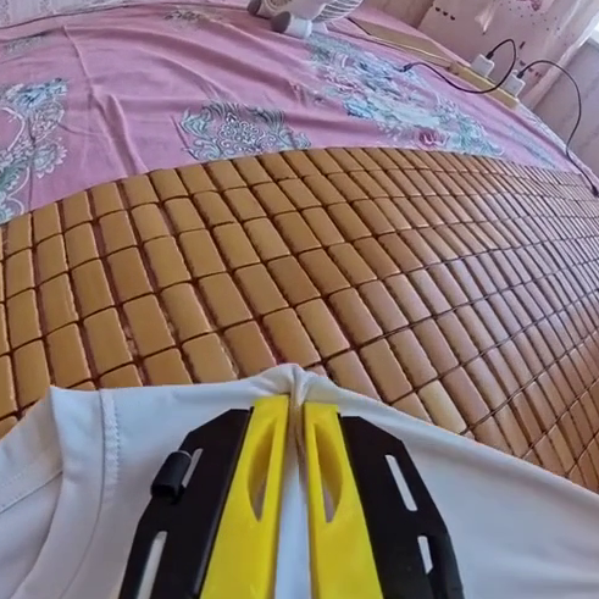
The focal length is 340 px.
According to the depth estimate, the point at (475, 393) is 20cm from the camera.
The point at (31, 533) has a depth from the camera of 10cm.
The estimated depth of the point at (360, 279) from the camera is 23cm.
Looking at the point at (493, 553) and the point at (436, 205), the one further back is the point at (436, 205).
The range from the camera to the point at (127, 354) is 16cm.
